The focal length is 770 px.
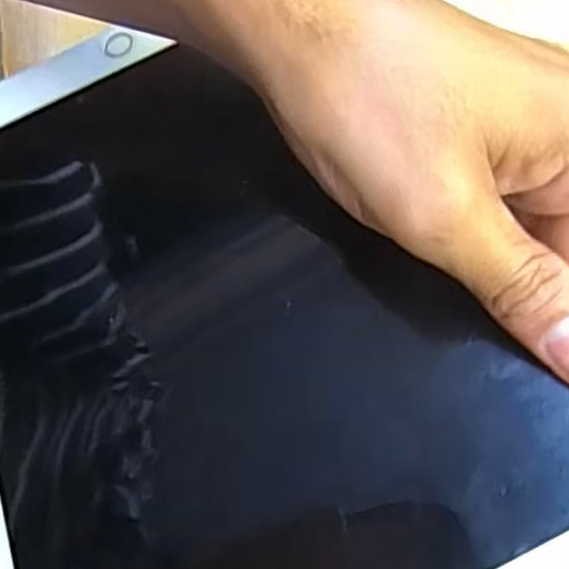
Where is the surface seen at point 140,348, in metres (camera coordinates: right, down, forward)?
(-0.092, 0.040, 0.517)

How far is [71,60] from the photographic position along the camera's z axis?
0.282 m

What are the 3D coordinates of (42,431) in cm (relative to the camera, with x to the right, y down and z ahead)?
(-12.8, 7.7, 43.4)

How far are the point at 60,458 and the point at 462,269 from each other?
0.321 meters

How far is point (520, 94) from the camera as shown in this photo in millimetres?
168

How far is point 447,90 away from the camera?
0.168 metres

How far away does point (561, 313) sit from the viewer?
0.592 ft

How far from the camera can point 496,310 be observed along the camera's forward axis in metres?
0.186

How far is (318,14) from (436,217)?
54 mm

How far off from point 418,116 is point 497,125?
0.018 meters

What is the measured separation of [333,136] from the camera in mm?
172

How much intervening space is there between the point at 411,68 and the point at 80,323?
0.339 metres

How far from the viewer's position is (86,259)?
0.461m

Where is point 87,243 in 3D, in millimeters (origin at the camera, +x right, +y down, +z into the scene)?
(-113, -25, 457)

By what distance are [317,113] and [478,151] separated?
0.038 meters

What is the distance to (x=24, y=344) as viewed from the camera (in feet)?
1.428

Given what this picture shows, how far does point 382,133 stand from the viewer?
169 millimetres
